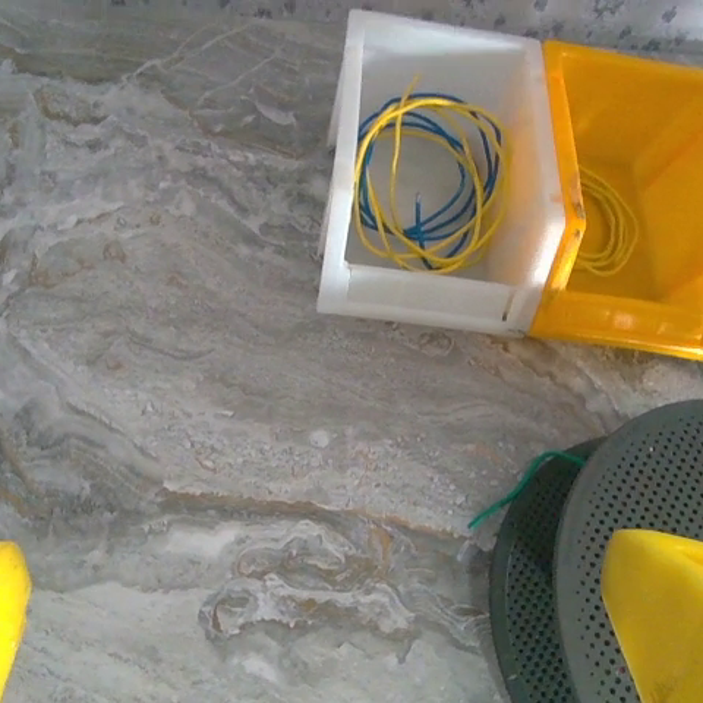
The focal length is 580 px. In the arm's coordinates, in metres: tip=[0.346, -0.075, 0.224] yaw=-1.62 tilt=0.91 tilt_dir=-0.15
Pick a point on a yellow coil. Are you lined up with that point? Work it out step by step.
Yellow coil: pixel (611, 235)
Spot straight below the gripper: (257, 612)
Error right in the picture ≈ 0.230 m
Error up in the picture ≈ 0.234 m
Picture right, in the arm's axes = (cos(yaw), sin(yaw)) = (cos(-1.62), sin(-1.62)) = (-0.049, -0.999)
Picture up, in the arm's axes = (-sin(yaw), cos(yaw)) = (0.999, -0.049)
Move = error right · picture right + error up · picture up = 0.230 · (-0.049, -0.999) + 0.234 · (0.999, -0.049) = (0.222, -0.241) m
Target = tip + move = (0.346, -0.075) + (0.222, -0.241) = (0.568, -0.316) m
Length of the move = √(0.222² + (-0.241)²) = 0.328 m
Lined up (within 0.02 m)? 0.328 ≥ 0.02, so no
